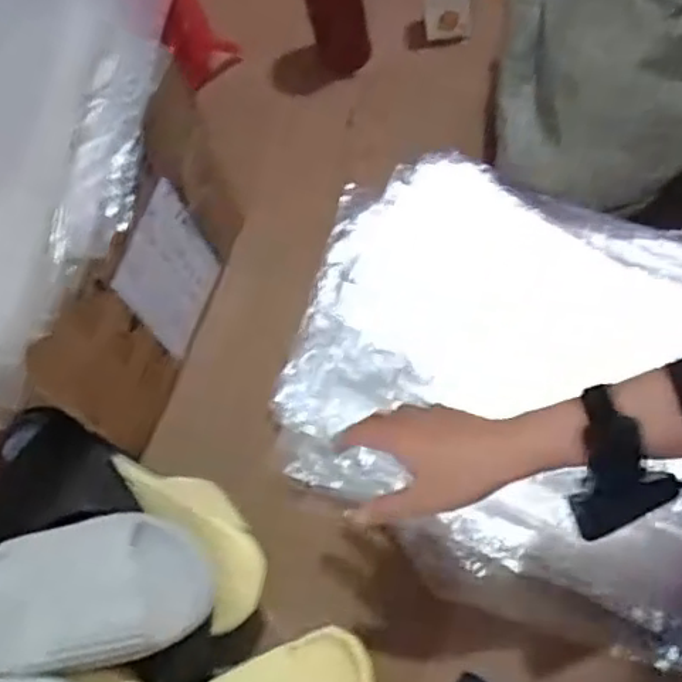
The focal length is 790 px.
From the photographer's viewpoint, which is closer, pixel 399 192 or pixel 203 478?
pixel 203 478

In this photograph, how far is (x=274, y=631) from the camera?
0.65 meters

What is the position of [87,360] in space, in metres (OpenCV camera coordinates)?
(-0.189, 0.015, 0.628)

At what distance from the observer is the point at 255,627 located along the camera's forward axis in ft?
2.13

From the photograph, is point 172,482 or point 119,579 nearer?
point 119,579

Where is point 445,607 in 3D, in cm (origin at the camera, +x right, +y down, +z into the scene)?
(8.9, 22.3, 65.1)

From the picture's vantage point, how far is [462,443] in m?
0.49

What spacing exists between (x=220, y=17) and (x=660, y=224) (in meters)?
0.63

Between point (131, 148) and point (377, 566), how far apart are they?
0.39 m

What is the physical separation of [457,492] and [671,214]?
0.41m

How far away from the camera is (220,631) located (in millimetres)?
623

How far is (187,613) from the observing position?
57.2 centimetres

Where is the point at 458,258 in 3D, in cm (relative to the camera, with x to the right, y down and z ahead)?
(11.4, -7.8, 74.4)

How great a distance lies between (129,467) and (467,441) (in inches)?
12.88

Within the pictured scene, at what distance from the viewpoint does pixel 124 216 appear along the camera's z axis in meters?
0.57

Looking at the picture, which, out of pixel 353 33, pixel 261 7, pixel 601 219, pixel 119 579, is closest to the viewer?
pixel 119 579

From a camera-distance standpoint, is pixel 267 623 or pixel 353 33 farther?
pixel 353 33

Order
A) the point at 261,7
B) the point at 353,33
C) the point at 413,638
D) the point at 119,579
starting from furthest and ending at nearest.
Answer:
the point at 261,7 → the point at 353,33 → the point at 413,638 → the point at 119,579

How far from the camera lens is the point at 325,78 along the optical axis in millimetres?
884

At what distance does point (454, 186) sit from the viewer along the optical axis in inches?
29.84

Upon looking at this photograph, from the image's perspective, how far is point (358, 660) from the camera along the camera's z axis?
2.063 ft

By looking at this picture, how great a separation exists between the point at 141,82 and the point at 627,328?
446mm

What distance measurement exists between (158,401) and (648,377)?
0.43 meters
